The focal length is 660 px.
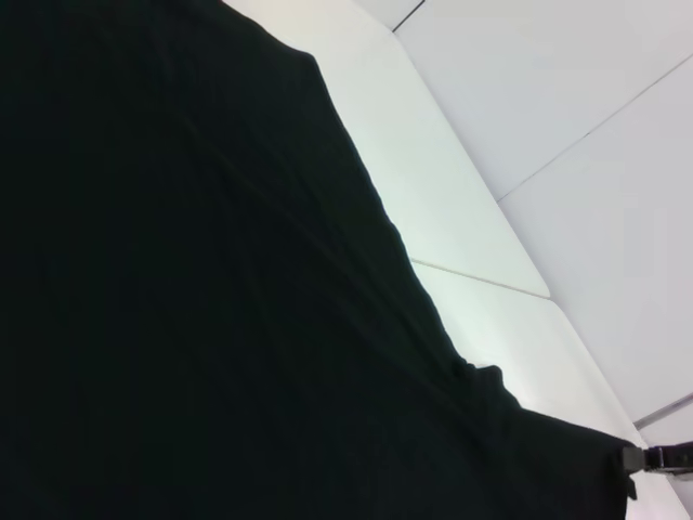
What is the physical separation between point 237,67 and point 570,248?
0.562 m

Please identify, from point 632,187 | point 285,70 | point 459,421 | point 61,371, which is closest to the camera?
point 61,371

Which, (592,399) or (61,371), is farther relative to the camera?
(592,399)

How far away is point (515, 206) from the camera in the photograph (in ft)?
3.298

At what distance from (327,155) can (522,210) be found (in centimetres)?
45.7

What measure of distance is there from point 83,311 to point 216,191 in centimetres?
16.8

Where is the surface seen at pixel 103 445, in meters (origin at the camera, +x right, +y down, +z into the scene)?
(-0.100, 0.078, 0.283)

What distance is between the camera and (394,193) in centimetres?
72.6

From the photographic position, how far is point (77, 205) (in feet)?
1.170

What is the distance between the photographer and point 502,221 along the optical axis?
98.4 centimetres

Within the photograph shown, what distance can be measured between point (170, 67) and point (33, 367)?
310mm

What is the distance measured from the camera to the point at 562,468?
21.54 inches

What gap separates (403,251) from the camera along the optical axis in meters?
0.639

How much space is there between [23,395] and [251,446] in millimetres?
119

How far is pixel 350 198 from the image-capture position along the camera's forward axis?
62.6cm

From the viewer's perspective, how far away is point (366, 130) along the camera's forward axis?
77.8cm

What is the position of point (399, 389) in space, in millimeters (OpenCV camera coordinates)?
(44, 92, 485)

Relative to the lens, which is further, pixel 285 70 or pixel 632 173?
pixel 632 173

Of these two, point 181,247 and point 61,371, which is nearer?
point 61,371

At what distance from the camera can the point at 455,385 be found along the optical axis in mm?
543

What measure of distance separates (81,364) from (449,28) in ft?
3.201

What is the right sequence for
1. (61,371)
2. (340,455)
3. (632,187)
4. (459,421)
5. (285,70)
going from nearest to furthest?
(61,371) → (340,455) → (459,421) → (285,70) → (632,187)

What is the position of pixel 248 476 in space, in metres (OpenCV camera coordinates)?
(-0.045, 0.106, 0.331)
